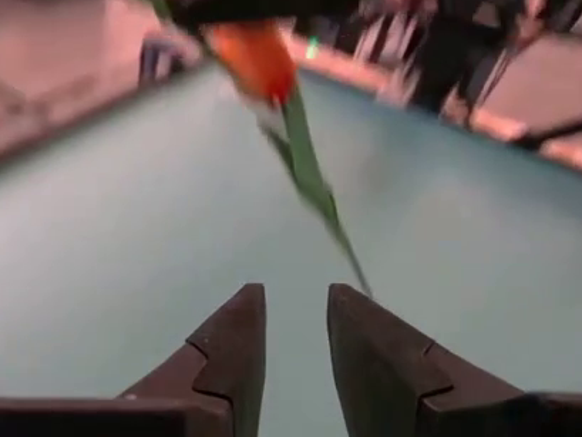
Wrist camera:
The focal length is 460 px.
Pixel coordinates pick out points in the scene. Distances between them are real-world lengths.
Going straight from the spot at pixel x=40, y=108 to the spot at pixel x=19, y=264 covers 203 centimeters.
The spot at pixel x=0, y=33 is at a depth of 258 centimeters.
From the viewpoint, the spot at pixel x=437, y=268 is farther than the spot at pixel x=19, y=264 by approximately 13 centimeters.
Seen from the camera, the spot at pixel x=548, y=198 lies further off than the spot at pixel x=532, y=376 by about 26 centimeters.
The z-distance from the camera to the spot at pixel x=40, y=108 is 210 centimeters.
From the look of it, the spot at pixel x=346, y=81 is 87 centimeters from the camera.
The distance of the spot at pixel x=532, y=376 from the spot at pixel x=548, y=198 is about 34 centimeters.
